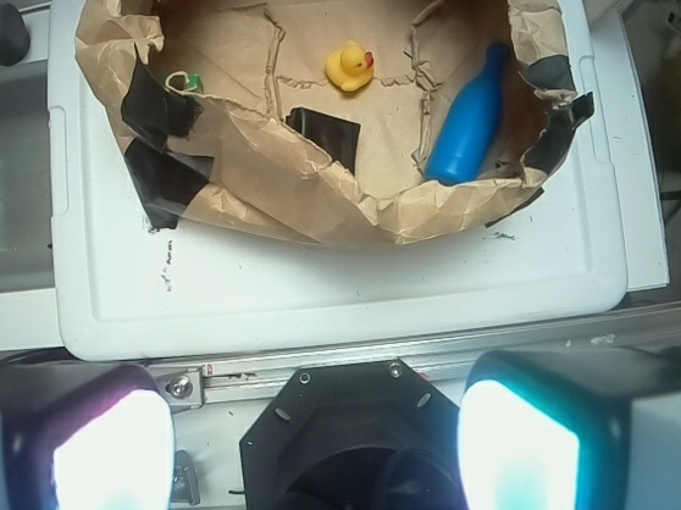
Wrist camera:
Teleop here, how wide is the yellow duck so I can set the jaws? No need to be exact. Reply in plain English. -> I'd put it at 31 mm.
How far is the yellow duck from me, looking through this camera? No need to be exact. Reply in plain English. -> It's 266 mm away.
